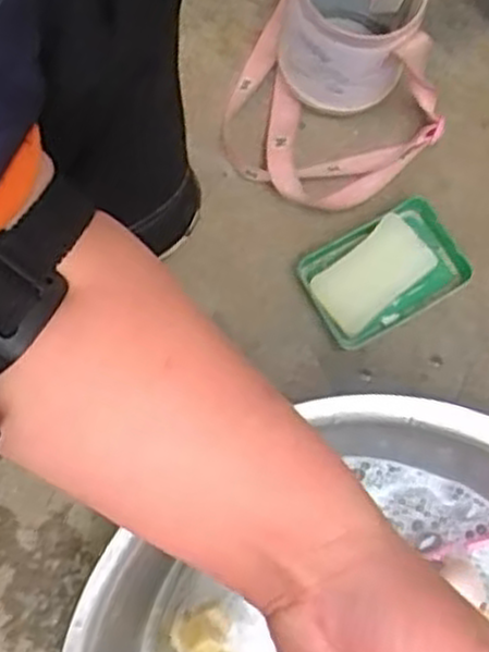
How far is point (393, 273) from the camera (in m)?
0.61
